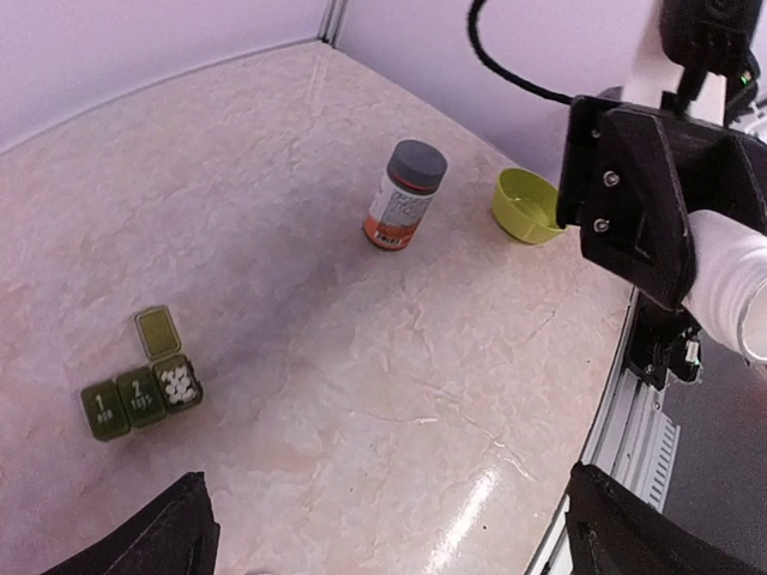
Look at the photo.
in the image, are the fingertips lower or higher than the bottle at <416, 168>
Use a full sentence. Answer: The fingertips are lower in the image.
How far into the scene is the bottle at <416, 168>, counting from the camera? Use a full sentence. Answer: The distance from the camera to the bottle at <416, 168> comes out to 35.8 cm.
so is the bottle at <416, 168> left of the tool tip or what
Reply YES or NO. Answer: NO.
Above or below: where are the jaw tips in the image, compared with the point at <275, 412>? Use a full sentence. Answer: In the image, the jaw tips are below the point at <275, 412>.
